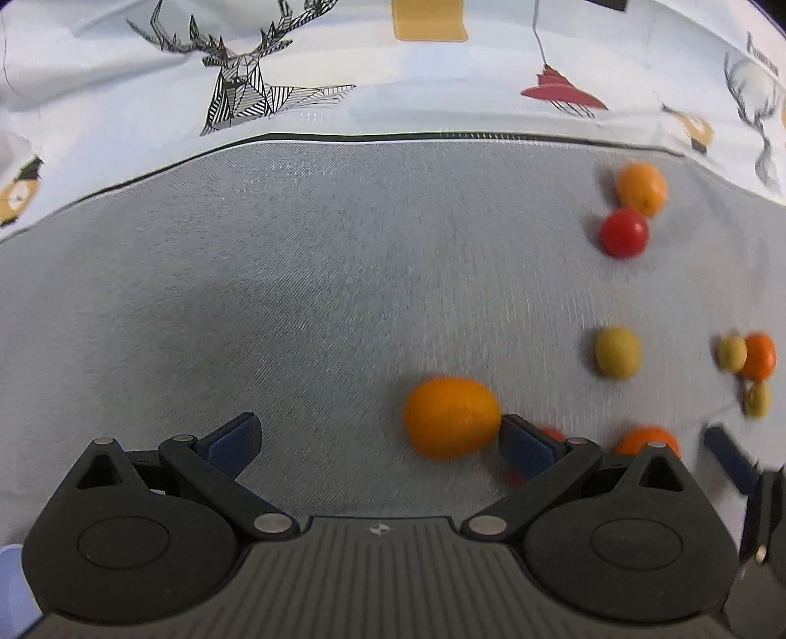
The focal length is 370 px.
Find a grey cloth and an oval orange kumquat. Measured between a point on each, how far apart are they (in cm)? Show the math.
Grey cloth: pixel (320, 295), depth ≈ 16.6 cm
Oval orange kumquat: pixel (450, 418), depth ≈ 13.3 cm
Gap across the image ≈ 7.3 cm
Depth gap = 16.6 − 13.3 = 3.3 cm
Distance = √(gap across the image² + depth gap²) = √(7.3² + 3.3²) = 8.0 cm
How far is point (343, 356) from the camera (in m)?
0.158
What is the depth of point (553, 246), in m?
0.179
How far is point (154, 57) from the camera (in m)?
0.192
